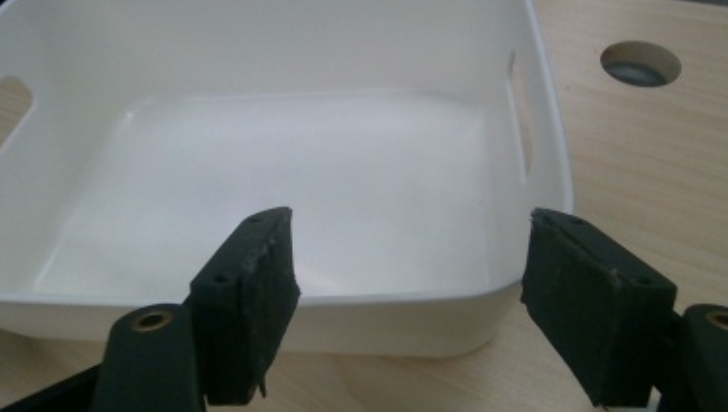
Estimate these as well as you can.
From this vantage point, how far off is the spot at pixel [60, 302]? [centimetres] Depth: 15.2 cm.
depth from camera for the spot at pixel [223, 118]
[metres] It's roughly 0.306 m from the lens.
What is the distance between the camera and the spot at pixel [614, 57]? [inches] Depth: 12.1 in.
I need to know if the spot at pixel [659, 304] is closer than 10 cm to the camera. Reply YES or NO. YES
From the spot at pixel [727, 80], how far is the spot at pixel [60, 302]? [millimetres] Straight line: 383 mm.
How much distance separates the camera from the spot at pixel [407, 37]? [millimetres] Approximately 273 mm.
